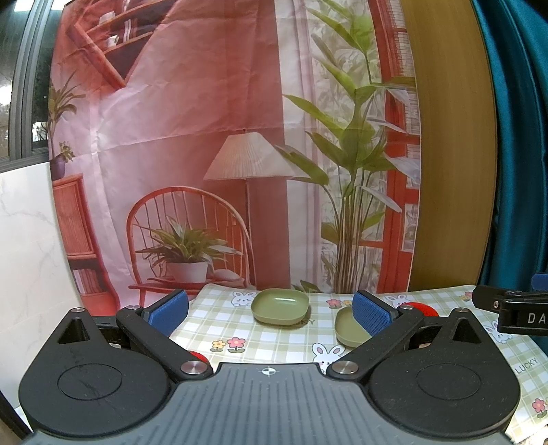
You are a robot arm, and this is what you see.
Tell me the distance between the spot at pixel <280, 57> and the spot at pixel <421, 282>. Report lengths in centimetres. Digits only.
80.9
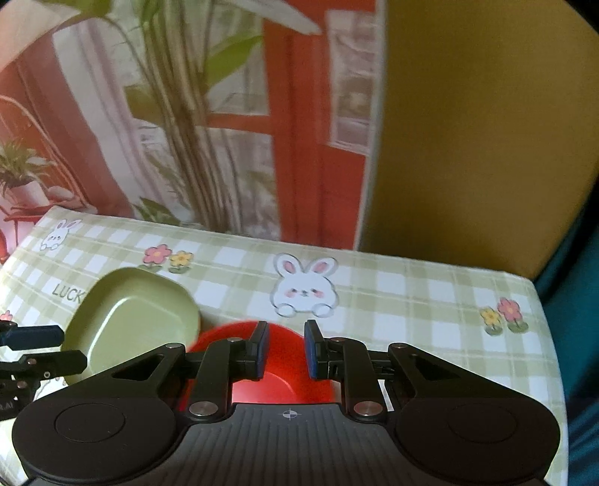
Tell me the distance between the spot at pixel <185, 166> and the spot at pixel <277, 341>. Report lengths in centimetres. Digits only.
26.6
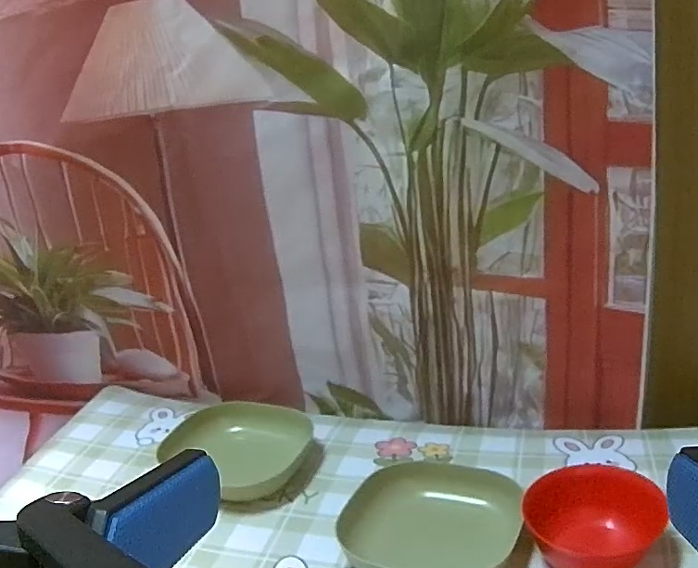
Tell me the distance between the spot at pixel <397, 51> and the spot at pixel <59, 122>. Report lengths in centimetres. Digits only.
37.6
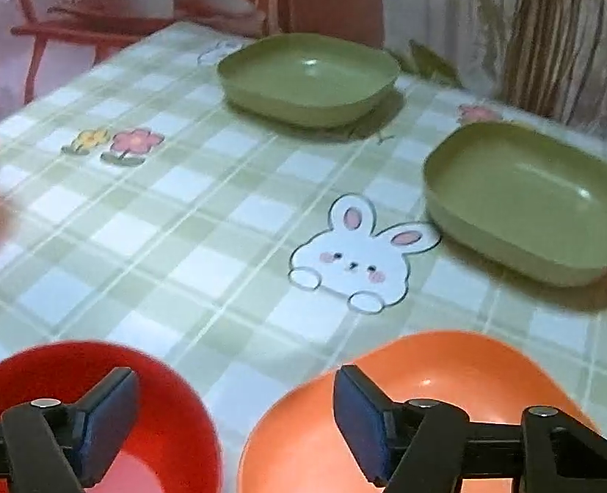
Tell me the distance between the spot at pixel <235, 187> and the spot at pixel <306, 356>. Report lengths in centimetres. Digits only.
15.1
